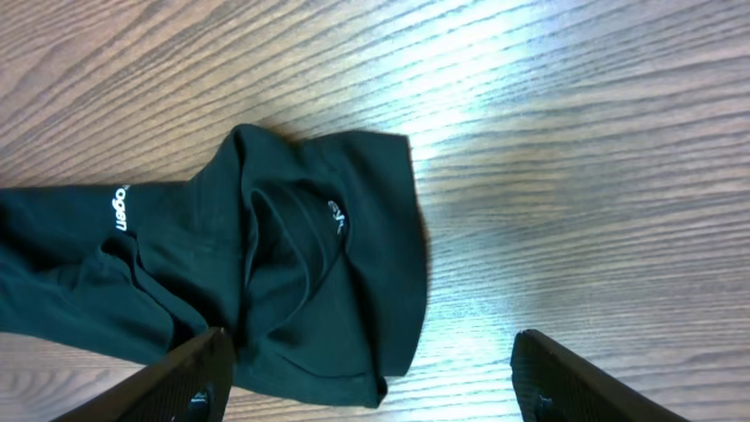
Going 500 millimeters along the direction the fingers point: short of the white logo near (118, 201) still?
No
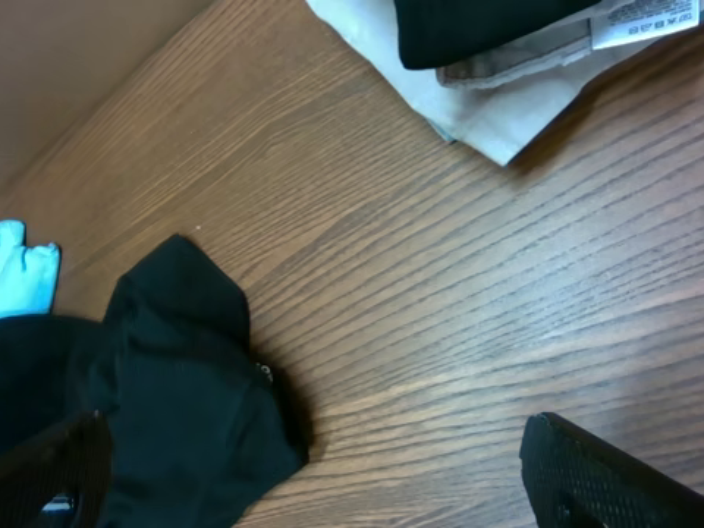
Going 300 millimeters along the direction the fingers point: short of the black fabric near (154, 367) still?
No
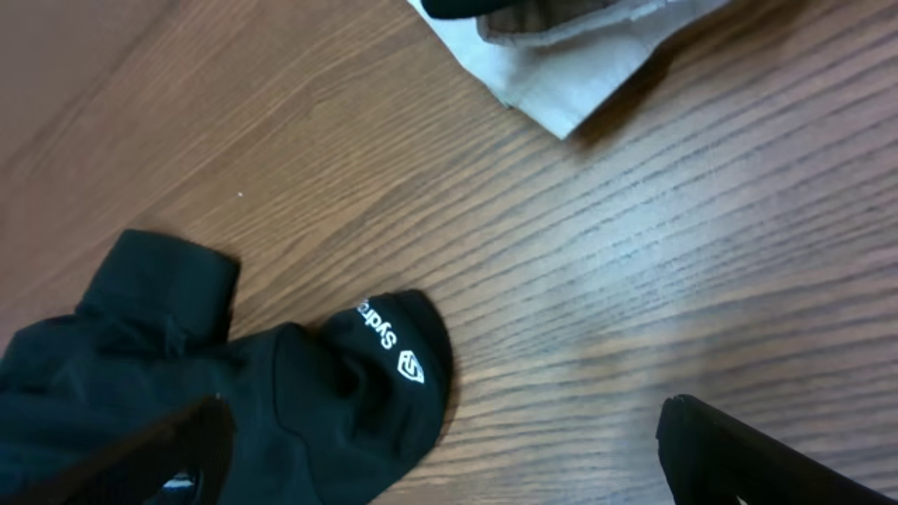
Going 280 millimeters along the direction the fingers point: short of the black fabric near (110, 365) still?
No
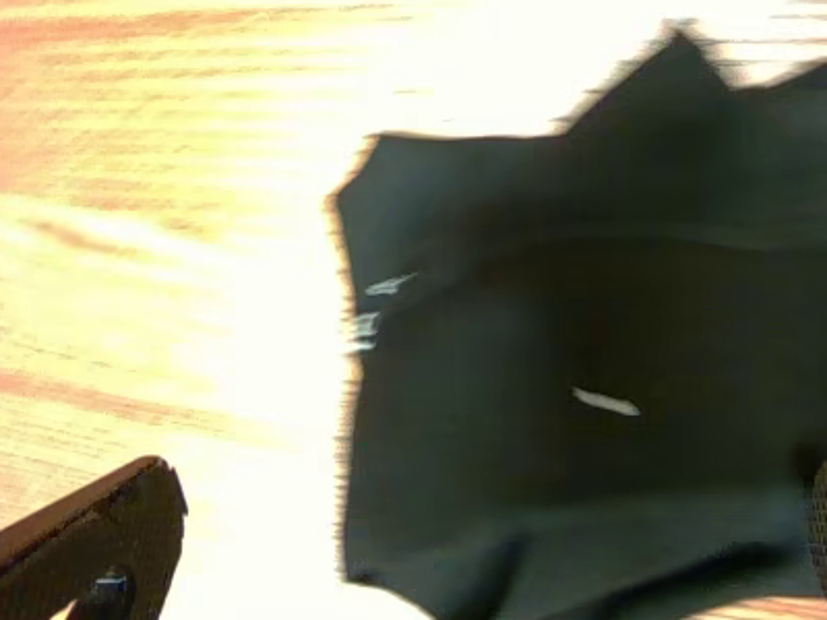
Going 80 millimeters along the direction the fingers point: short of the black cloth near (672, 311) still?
Yes
